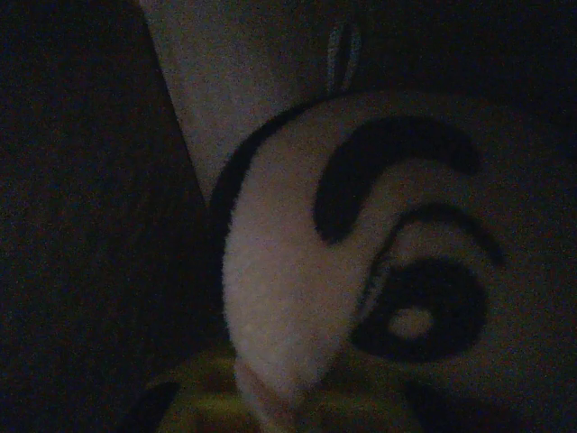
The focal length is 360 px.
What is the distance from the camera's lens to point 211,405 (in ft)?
0.195

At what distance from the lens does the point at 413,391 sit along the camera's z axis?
0.202 feet

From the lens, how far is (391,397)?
0.197ft

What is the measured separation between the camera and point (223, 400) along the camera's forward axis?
0.060m

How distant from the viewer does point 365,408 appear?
5.9 centimetres

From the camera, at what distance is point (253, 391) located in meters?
0.060

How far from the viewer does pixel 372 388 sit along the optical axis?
64 mm

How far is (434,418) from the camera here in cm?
5.5
